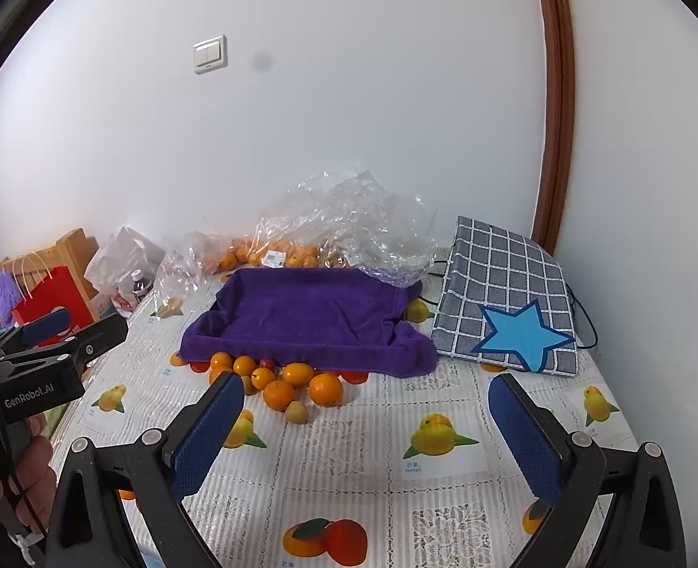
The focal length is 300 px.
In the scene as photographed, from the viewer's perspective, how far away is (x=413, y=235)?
20.66 inches

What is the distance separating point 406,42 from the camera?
18.57 inches

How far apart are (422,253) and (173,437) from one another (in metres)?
0.509

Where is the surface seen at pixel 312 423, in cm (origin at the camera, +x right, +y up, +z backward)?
(-4.6, -17.0, -33.4)

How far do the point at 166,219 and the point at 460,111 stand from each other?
0.822 m

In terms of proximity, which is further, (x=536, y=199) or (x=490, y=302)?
(x=536, y=199)

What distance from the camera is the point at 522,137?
21.65 inches

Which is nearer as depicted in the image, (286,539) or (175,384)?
(286,539)

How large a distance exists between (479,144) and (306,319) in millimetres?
535

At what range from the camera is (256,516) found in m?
0.228

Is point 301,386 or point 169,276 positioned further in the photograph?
point 169,276

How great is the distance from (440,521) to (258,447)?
0.221 m

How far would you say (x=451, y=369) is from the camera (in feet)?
1.265

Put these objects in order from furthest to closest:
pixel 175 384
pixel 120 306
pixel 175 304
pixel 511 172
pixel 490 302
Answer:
pixel 120 306 → pixel 511 172 → pixel 175 304 → pixel 490 302 → pixel 175 384

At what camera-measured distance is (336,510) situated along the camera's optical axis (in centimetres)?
23.7

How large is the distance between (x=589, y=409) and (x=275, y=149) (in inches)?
30.59

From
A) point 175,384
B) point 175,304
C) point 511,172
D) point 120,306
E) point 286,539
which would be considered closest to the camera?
point 286,539

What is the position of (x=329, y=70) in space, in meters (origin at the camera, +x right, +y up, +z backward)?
(-0.050, 0.463, -0.523)

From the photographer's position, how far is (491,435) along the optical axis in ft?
0.950

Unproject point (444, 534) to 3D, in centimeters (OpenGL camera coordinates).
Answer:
(8.9, -24.5, -20.1)

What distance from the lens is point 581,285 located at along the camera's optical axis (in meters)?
0.505

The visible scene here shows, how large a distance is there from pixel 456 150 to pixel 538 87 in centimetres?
28.1

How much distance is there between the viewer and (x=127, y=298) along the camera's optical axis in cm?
66.2
